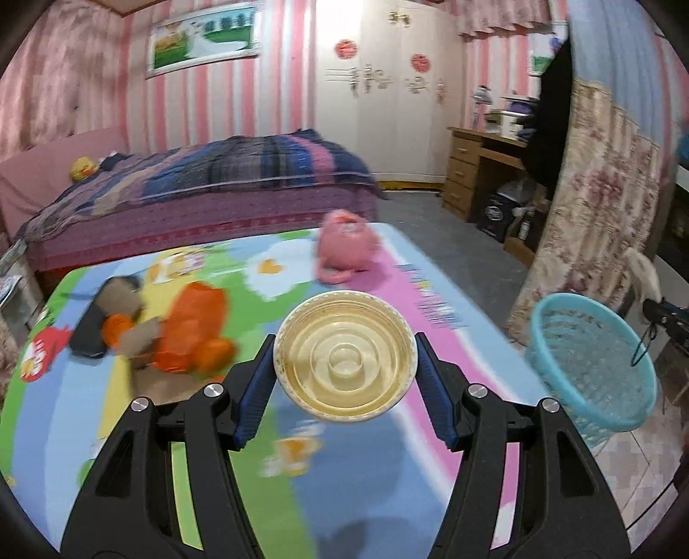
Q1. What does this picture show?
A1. It shows a black gripper holding a round cream container over a colorful table in a bedroom with pink striped walls.

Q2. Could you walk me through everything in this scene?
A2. A black two-fingered gripper holds a round cream container above a table with a colorful cartoon-patterned cover, where a pink plush-looking item and some orange and brown objects sit. Behind it is a bedroom with a bed under a dark striped quilt, pink striped walls, a white wardrobe and a wooden desk. A light blue plastic basket stands on the right near a floral curtain.

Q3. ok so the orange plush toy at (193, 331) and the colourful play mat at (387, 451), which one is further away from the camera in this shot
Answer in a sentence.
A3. That's the orange plush toy.

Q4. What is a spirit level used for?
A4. It is used to check whether a surface is perfectly horizontal or vertical.

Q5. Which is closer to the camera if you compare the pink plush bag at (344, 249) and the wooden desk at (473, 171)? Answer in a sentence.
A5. Pretty sure it's the pink plush bag.

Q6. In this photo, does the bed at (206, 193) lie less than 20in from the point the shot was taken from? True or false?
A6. false

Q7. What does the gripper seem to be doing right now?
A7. It is holding a round cream container above the table, seemingly to move it.

